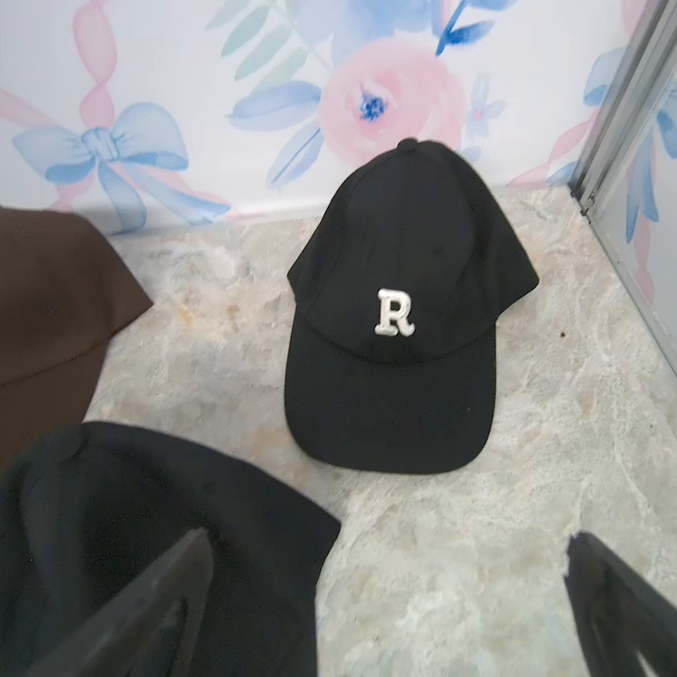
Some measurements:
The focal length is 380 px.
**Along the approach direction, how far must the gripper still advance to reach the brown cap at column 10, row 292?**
Approx. 19.6 cm.

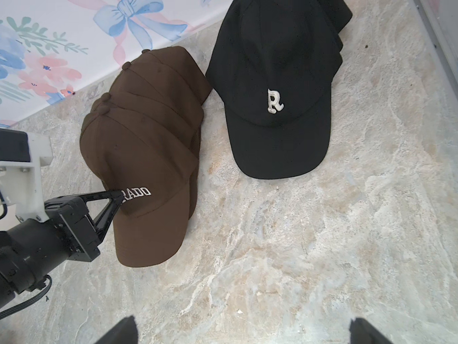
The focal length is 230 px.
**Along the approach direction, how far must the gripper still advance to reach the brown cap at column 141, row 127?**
Approx. 27.9 cm.

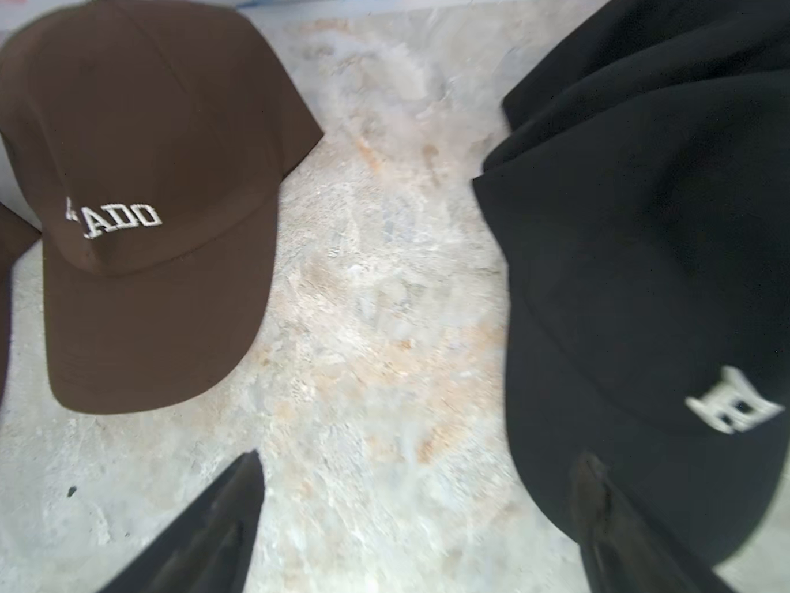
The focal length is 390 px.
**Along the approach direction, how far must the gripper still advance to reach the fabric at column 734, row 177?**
Approx. 8.0 cm.

